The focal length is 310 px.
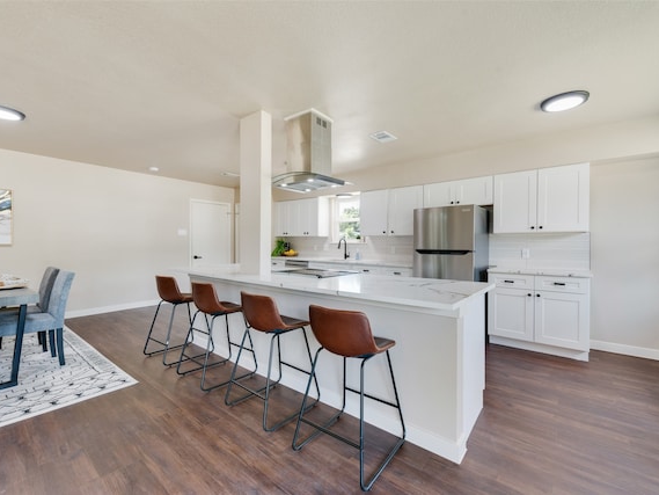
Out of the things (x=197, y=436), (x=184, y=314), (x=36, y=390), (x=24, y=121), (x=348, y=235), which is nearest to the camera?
(x=197, y=436)

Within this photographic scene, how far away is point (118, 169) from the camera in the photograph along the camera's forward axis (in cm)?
528

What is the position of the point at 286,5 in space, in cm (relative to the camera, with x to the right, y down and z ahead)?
(-23, -129, 164)

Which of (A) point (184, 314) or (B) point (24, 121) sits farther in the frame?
(A) point (184, 314)

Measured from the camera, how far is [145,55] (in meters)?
2.08

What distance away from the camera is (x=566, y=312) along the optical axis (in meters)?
3.24

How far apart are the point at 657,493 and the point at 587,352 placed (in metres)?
1.98

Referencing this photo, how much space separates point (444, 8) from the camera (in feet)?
5.43

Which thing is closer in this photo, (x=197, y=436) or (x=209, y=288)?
(x=197, y=436)

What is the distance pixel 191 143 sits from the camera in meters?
3.91

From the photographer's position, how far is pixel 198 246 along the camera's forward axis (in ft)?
21.3

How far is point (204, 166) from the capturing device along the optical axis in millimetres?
5061

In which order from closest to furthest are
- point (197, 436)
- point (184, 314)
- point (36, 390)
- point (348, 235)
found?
point (197, 436) → point (36, 390) → point (184, 314) → point (348, 235)

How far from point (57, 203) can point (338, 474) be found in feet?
18.0

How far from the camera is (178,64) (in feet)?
7.18

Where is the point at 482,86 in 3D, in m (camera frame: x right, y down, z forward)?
(1.23, -1.30, 2.46)

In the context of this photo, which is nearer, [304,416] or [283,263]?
[304,416]

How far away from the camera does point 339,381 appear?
231cm

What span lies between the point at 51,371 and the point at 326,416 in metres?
2.74

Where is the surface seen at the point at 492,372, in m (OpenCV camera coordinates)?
(1.58, 1.21, 2.94)

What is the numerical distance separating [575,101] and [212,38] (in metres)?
2.91

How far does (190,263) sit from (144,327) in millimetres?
2155

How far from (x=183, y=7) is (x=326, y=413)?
107 inches
